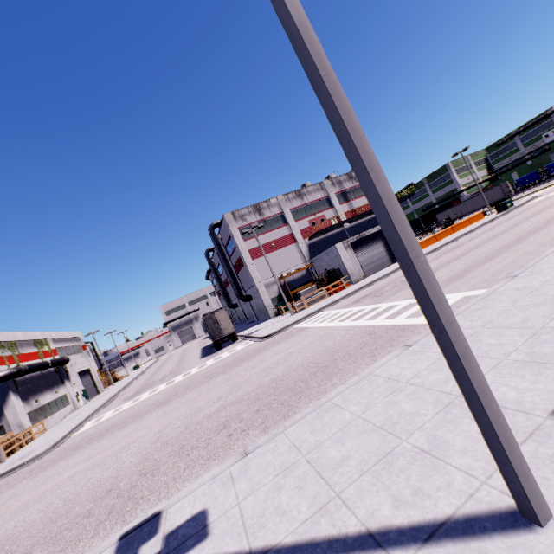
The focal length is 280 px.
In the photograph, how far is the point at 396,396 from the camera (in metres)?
5.54

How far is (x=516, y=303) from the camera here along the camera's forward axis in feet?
23.7

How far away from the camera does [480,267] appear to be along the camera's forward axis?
1379 centimetres

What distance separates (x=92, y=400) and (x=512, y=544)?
47325 millimetres

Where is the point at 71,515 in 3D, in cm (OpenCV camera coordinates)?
(-560, 650, 755)

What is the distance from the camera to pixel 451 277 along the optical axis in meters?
14.5

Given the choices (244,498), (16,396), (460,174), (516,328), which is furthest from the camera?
(460,174)

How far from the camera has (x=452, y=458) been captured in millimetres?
3586

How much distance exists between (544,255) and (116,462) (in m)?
17.1

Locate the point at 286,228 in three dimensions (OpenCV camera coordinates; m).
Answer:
(1.26, -6.67, 38.47)

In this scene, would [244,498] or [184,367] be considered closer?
[244,498]

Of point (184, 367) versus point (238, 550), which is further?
point (184, 367)

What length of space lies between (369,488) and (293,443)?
2140mm

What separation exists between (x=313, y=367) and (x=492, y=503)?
302 inches

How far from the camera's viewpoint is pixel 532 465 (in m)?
3.04

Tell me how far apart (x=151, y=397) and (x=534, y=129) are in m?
99.0

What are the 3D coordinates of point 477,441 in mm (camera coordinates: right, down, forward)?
(2654, 2172, 3668)

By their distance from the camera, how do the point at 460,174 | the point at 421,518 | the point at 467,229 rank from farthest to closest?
the point at 460,174, the point at 467,229, the point at 421,518

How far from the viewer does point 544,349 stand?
16.1 ft

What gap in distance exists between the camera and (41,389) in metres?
31.1

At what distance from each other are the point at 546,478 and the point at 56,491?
45.9 feet

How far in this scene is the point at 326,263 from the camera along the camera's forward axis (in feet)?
112

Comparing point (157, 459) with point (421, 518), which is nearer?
point (421, 518)
